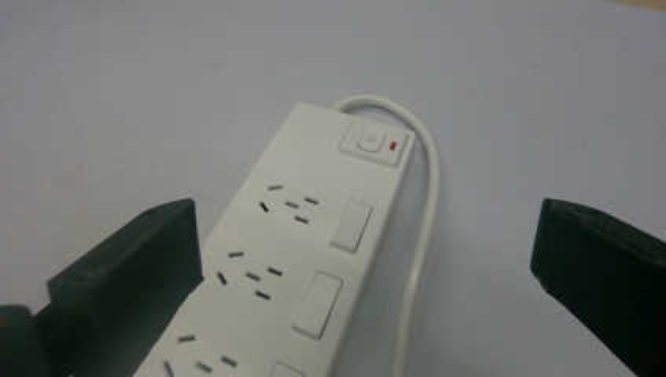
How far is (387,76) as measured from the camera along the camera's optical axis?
28.2 centimetres

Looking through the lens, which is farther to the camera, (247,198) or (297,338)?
(247,198)

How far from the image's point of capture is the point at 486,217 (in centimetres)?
20.9

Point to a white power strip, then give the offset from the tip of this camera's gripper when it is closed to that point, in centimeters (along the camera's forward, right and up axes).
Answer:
(291, 259), offset (6.2, -3.0, -3.0)

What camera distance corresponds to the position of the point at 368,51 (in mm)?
301

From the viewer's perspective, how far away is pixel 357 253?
175mm

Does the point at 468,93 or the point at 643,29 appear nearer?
the point at 468,93

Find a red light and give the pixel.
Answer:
(393, 146)

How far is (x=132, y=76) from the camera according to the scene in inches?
11.84

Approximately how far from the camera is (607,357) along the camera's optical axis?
166mm

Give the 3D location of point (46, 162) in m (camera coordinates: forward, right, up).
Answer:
(0.251, -0.212, 0.019)

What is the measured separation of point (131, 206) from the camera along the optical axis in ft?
0.743

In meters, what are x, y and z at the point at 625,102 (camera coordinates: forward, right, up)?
(0.253, 0.219, 0.064)

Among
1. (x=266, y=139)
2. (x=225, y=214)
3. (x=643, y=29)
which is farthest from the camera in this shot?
(x=643, y=29)

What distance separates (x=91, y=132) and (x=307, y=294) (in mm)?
224

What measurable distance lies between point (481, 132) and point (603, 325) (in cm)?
19.2

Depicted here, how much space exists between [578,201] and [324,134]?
0.541 feet

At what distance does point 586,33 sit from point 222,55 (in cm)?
32.5

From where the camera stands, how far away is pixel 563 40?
0.295 metres

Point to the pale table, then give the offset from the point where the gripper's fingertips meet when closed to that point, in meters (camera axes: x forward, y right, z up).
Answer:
(118,95), offset (0.176, -0.190, 0.085)
